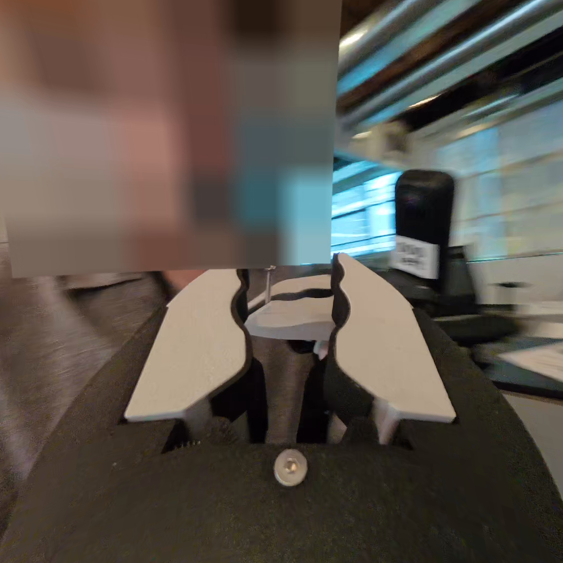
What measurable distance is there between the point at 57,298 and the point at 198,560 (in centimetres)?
29.0

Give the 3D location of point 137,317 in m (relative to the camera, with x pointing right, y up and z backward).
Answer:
(-0.144, -0.036, -0.287)

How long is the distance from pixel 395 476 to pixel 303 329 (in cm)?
10.4

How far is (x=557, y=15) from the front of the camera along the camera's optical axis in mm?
2102

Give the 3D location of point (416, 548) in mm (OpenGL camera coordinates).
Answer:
(20, -39, -41)

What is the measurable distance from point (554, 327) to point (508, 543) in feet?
3.885

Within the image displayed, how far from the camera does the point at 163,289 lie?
1.026 feet

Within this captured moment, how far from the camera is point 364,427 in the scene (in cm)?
5.9

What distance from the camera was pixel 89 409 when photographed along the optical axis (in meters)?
0.065

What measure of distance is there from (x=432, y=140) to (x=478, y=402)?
572.0 centimetres

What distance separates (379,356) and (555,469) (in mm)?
401

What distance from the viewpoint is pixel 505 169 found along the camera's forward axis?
4.020 metres

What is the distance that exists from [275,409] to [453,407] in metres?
0.288

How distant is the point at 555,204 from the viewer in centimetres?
365.3

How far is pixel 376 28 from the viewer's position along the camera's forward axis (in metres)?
2.285

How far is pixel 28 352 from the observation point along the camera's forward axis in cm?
23.4

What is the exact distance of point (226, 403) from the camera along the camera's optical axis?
71mm

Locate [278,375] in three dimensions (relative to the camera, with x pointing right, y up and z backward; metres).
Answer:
(-0.002, -0.112, -0.336)
